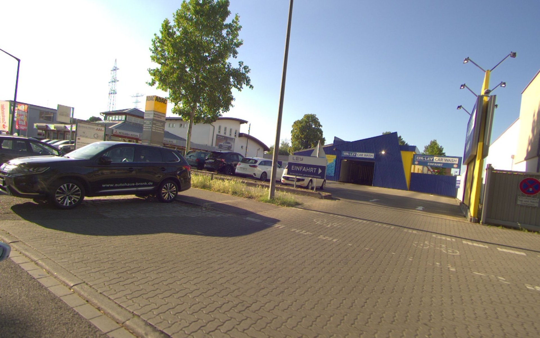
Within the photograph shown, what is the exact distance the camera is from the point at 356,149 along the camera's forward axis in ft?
95.2

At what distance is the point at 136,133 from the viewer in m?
38.5

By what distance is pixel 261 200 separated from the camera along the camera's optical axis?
404 inches

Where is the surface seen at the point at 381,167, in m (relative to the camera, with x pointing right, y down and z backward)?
(10.99, -0.84, -27.69)

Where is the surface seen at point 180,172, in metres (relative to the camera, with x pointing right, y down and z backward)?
(-2.91, -0.13, -8.86)

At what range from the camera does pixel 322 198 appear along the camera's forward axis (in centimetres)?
1288

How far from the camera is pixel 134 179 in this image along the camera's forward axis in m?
7.55

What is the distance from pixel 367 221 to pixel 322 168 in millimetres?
5404

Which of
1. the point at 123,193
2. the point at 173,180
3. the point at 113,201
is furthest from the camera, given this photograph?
the point at 173,180

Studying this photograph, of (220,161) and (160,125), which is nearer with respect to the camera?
(220,161)

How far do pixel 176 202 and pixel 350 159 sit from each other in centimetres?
2367

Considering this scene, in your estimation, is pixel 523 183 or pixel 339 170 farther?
pixel 339 170

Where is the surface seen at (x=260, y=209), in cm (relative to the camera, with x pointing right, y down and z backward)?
(-34, 101, -880)

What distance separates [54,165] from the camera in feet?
20.0

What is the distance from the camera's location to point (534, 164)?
1435cm

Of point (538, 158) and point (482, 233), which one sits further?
point (538, 158)

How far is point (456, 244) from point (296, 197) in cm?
697

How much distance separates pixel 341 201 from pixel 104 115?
141ft

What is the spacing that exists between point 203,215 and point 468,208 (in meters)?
11.4

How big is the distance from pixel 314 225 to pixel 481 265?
3.51m

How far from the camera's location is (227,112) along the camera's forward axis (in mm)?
23807

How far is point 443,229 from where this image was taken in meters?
8.34

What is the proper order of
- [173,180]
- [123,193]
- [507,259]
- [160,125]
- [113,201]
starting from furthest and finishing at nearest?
[160,125]
[173,180]
[113,201]
[123,193]
[507,259]
